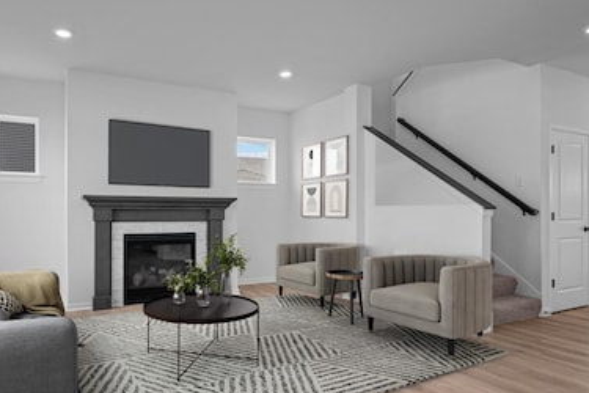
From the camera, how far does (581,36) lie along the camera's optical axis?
14.3 ft

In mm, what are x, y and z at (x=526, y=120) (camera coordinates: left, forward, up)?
(-2529, 5231, 847)

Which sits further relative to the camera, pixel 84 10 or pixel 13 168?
pixel 13 168

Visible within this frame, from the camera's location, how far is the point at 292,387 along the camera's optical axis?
2658 millimetres

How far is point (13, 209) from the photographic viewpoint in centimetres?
462

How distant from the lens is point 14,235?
462 centimetres

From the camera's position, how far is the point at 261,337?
3679 mm

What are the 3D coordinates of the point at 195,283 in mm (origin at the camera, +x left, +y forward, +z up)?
(776, 3077, -669)

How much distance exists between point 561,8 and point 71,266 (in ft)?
17.2

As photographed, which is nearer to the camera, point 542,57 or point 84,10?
point 84,10

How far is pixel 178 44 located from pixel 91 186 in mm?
1978

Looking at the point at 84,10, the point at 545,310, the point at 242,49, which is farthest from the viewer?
the point at 545,310

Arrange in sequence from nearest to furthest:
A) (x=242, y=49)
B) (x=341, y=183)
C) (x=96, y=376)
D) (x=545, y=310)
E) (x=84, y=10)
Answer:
(x=96, y=376) → (x=84, y=10) → (x=242, y=49) → (x=545, y=310) → (x=341, y=183)

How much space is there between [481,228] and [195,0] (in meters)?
3.39

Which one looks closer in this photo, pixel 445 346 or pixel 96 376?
pixel 96 376

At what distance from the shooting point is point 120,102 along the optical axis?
4.84 meters

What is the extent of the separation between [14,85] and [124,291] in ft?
9.53

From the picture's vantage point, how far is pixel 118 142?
4820 millimetres

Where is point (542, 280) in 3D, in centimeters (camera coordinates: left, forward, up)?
(-262, 505, -93)

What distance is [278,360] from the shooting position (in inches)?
123

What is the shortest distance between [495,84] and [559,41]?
3.70ft

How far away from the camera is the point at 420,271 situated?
14.4ft

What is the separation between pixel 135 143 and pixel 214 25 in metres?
1.99
